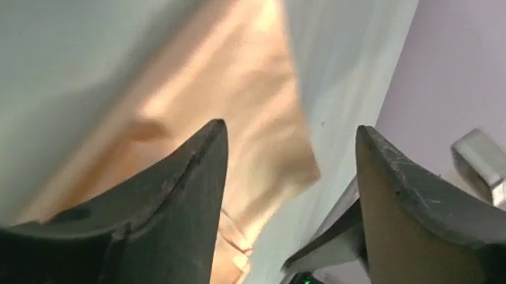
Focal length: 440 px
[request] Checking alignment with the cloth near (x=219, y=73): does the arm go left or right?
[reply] left
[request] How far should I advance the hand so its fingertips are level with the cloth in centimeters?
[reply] 4 centimeters
